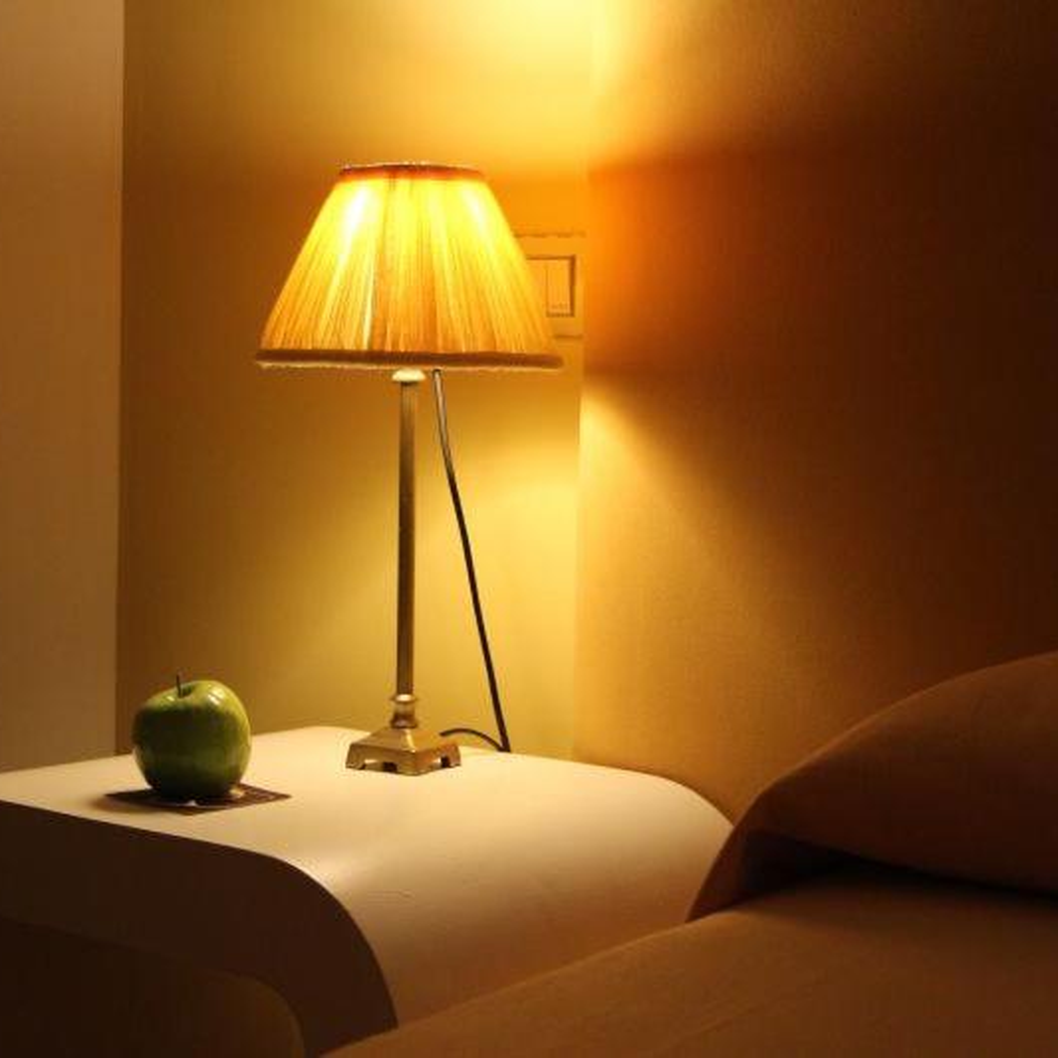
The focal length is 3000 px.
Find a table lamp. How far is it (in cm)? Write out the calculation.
Location: (405, 324)
Edges: (399, 771), (411, 163)
Size in the image = sqrt((411 - 399)^2 + (771 - 163)^2) = 608 px
Real size: about 40.2 cm
Depth = focal length * real size / size in the image = 3000 * 40.2 / 608 = 198.4 cm
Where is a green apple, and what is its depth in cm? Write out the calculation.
Location: (193, 739)
Edges: (163, 794), (221, 683)
Size in the image = sqrt((221 - 163)^2 + (794 - 683)^2) = 125 px
Real size: about 7.9 cm
Depth = focal length * real size / size in the image = 3000 * 7.9 / 125 = 189.6 cm
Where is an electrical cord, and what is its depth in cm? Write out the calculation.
Location: (471, 574)
Edges: (435, 368), (499, 749)
Size in the image = sqrt((499 - 435)^2 + (749 - 368)^2) = 386 px
Real size: about 28.5 cm
Depth = focal length * real size / size in the image = 3000 * 28.5 / 386 = 221.5 cm
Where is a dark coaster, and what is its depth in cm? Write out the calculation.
Location: (197, 806)
Edges: (112, 798), (286, 798)
Size in the image = 286 - 112 = 174 px
Real size: about 11.2 cm
Depth = focal length * real size / size in the image = 3000 * 11.2 / 174 = 193.1 cm
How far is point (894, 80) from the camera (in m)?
1.954
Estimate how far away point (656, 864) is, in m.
1.918
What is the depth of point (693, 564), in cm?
206.8
